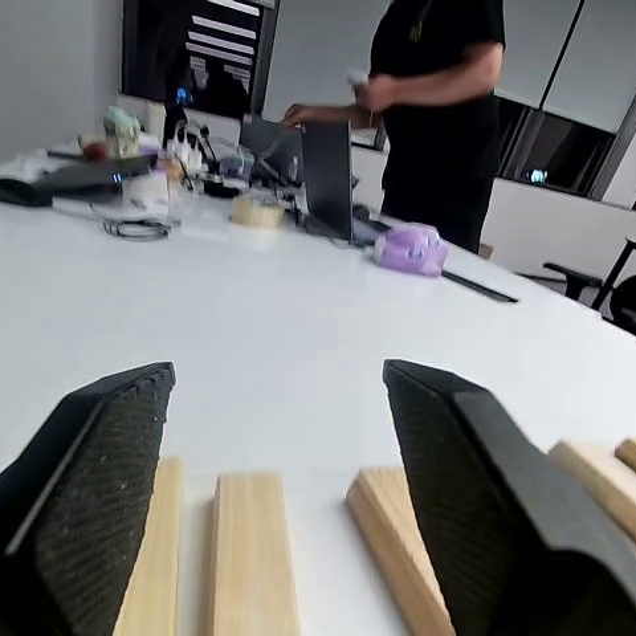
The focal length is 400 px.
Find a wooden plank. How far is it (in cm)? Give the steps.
Pixel: (251, 579)
Opposite edges: (212, 554), (289, 554)
Span in pixels = 289 - 212 = 77 px
True span ≈ 3.3 cm
Depth = focal length · true span / span in pixels = 400 · 3.3 / 77 = 17.1 cm
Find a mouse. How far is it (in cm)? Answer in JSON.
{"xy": [7, 191], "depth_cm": 63.1}
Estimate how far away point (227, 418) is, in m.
0.279
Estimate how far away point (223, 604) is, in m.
0.153
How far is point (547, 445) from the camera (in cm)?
32.9
